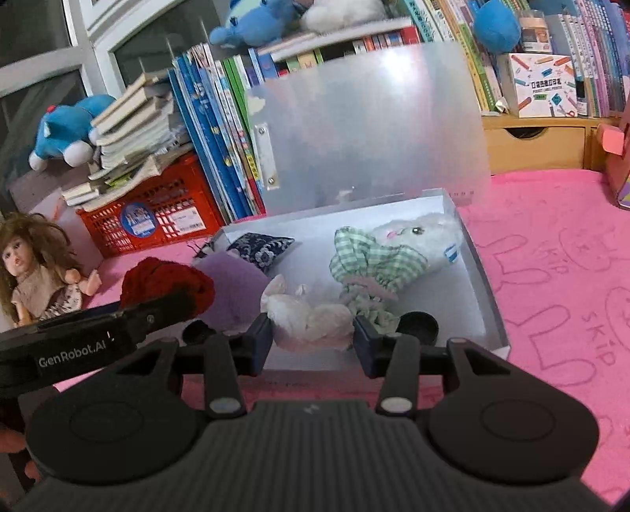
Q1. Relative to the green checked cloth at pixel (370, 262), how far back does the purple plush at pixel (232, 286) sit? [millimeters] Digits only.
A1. 48

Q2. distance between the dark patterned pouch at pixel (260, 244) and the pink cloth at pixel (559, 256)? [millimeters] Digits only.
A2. 318

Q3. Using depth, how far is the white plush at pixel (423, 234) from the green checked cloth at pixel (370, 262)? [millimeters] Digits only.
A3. 59

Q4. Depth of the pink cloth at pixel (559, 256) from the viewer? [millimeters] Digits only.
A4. 209

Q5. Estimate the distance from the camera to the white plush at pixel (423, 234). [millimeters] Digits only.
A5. 234

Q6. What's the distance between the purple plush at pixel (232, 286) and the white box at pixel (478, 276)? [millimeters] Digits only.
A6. 211

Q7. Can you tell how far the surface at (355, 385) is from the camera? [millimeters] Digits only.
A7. 174

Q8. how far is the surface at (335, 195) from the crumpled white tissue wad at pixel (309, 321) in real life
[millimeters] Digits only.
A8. 286

